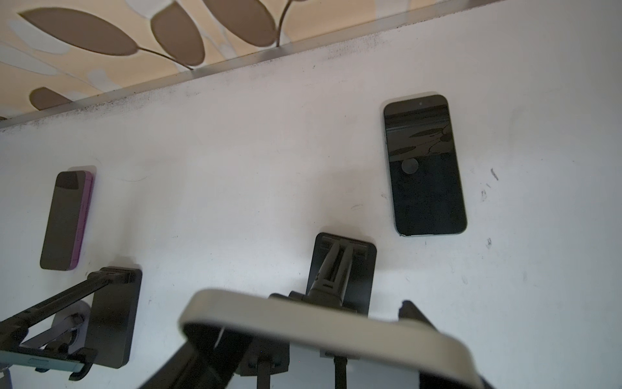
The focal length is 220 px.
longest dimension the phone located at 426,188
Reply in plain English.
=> At its longest, the phone located at 426,188 measures roughly 14.8 cm.
